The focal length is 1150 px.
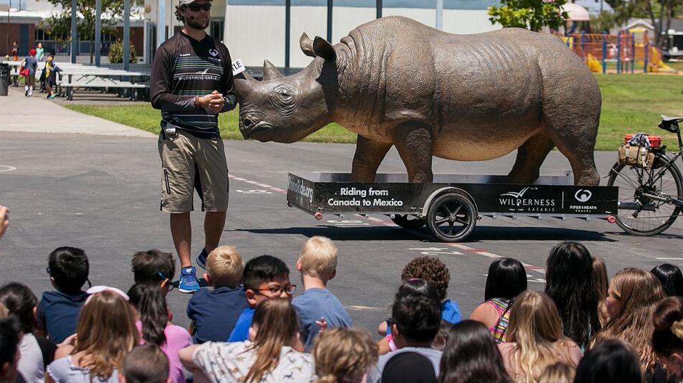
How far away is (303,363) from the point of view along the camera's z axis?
5.04 meters

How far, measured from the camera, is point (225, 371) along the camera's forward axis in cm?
513

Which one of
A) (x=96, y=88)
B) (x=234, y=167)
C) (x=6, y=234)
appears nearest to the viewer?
(x=6, y=234)

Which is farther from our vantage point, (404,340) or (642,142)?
(642,142)

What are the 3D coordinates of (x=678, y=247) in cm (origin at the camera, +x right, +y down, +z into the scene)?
(367, 61, 1242)

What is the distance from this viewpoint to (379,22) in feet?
40.4

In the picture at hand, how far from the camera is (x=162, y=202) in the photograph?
9318 mm

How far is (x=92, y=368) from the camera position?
5.17 meters

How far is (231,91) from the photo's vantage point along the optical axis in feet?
31.8

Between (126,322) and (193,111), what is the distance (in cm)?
424

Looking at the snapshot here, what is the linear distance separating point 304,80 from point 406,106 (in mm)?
1097

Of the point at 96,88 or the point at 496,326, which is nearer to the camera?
the point at 496,326

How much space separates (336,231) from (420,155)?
1312 mm

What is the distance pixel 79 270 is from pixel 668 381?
3.16 metres

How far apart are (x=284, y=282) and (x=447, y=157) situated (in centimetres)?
674

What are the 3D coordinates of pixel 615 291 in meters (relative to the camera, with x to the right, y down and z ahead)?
(1.53, 0.56, 6.37)

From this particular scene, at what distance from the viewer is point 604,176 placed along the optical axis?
18.9m

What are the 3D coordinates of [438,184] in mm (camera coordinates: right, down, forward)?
(1030, -73, 12108)

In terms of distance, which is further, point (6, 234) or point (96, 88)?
point (96, 88)

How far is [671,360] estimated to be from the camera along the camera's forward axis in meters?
5.63

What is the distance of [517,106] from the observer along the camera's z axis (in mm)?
12313

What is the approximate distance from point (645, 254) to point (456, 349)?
24.0 feet

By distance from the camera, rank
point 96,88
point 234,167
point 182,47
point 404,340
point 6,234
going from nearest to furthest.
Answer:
point 404,340, point 182,47, point 6,234, point 234,167, point 96,88
